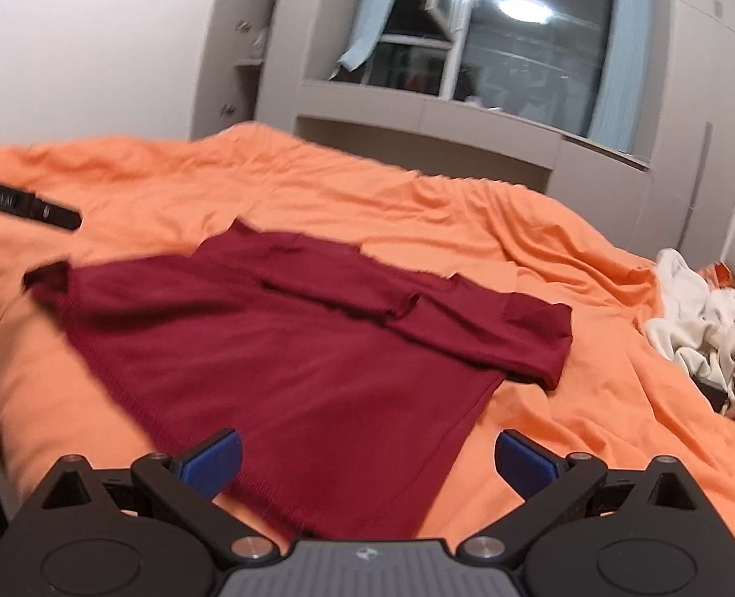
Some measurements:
Operator: I'd like the distance from the camera to the spot at (267, 509).
Robot: 140 mm
Operator: Tell me if the spot at (433, 316) is farther away than the spot at (528, 249). (yes/no)
Robot: No
Operator: Is it the case that the spot at (501, 328) is closer to the camera than the spot at (390, 42)? (yes/no)
Robot: Yes
Operator: Which sits closer to the camera, the spot at (134, 278) or the spot at (573, 341), in this frame?
Robot: The spot at (134, 278)
